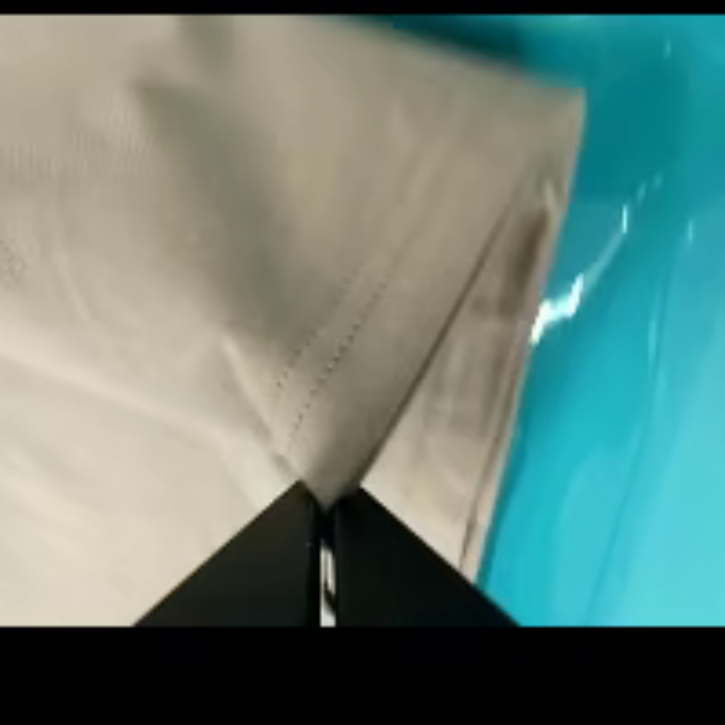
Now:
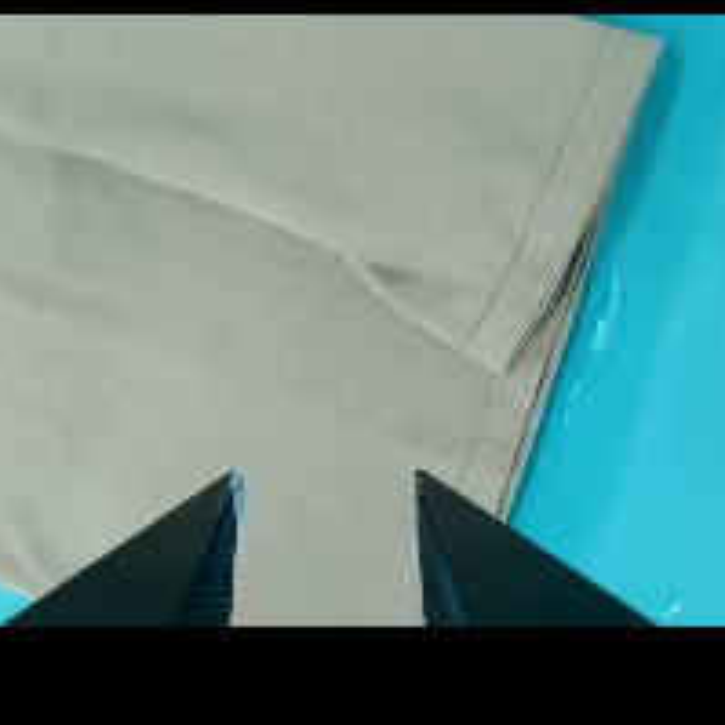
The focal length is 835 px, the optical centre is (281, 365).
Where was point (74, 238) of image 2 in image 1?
out of view
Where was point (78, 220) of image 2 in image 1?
out of view
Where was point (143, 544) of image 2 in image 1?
on the gripper
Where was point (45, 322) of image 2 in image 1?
out of view
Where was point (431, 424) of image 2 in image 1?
hidden
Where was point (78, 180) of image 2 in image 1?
out of view
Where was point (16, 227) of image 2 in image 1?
out of view
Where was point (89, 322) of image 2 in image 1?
out of view
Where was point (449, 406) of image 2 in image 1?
hidden
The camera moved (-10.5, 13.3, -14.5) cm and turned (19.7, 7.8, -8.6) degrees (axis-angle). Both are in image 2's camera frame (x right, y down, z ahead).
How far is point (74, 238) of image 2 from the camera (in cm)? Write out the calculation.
Same point in image 1: out of view, so can't triangulate
Estimated depth ≈ 44.5 cm
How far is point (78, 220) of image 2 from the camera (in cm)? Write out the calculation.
Same point in image 1: out of view, so can't triangulate
Estimated depth ≈ 44.2 cm
